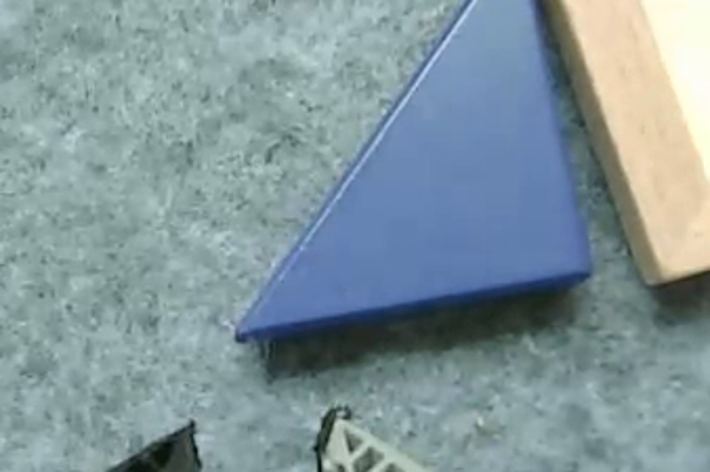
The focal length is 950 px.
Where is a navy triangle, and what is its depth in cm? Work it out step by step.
Location: (440, 202)
Opposite edges: (373, 137), (576, 280)
Size in pixels = √((576 − 373)² + (280 − 137)²) = 248 px
Real size ≈ 3.2 cm
Depth = focal length × real size ÷ size in pixels = 950 × 3.2 ÷ 248 = 12.3 cm
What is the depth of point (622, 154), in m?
0.123
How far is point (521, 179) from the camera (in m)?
0.125
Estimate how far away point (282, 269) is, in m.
0.128
